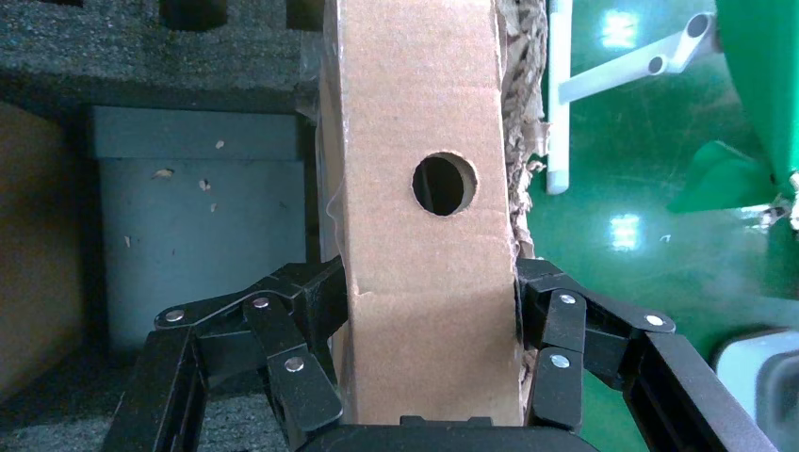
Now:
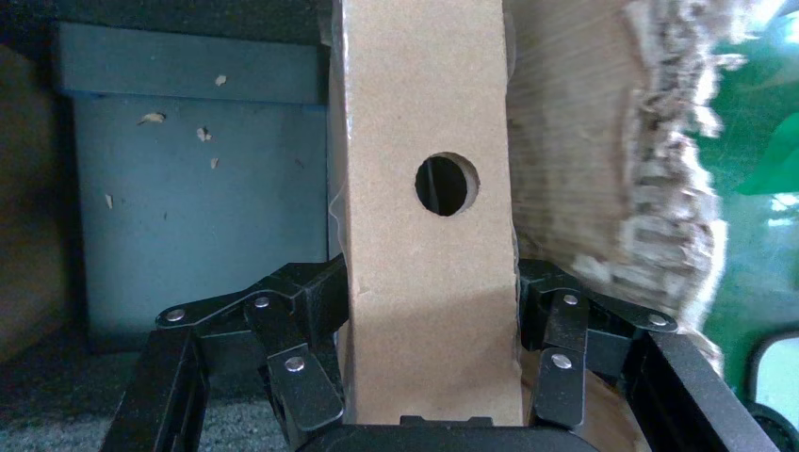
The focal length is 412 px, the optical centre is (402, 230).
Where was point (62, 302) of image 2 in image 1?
[87, 325]
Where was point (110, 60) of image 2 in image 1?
[132, 132]
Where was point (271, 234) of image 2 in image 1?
[260, 264]
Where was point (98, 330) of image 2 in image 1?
[117, 347]
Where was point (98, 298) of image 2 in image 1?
[117, 321]
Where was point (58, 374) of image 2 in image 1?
[88, 383]
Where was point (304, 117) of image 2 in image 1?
[286, 169]
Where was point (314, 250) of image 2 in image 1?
hidden
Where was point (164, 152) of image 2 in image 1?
[172, 200]
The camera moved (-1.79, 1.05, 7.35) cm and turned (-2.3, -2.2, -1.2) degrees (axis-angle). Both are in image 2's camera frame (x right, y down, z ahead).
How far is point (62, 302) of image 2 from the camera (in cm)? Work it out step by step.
In image 1: (87, 325)
Lens distortion: small
With the camera's turn undone = (87, 325) rotated by (2.3, 2.2, 1.2) degrees = (112, 299)
Parallax in x = 112 − 62 = 50 px
Pixels from centre = 112 − 402 = -290 px
Depth = (focal length × move right − pixels from centre × move ahead) ÷ parallax = (412 × (-1.79) − (-290) × 7.35) ÷ 50 = (-737.48 − (-2131.5)) ÷ 50 = 1394.02 ÷ 50 = 27.9 cm
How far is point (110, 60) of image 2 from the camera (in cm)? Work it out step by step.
In image 1: (132, 132)
Lens distortion: small
With the camera's turn undone = (132, 132) rotated by (2.3, 2.2, 1.2) degrees = (154, 111)
Parallax in y = 111 − 60 = 51 px
Pixels from centre = 111 − 230 = -119 px
Depth = (focal length × move down − pixels from centre × move ahead) ÷ parallax = (412 × 1.05 − (-119) × 7.35) ÷ 51 = (432.6 − (-874.65)) ÷ 51 = 1307.25 ÷ 51 = 25.6 cm
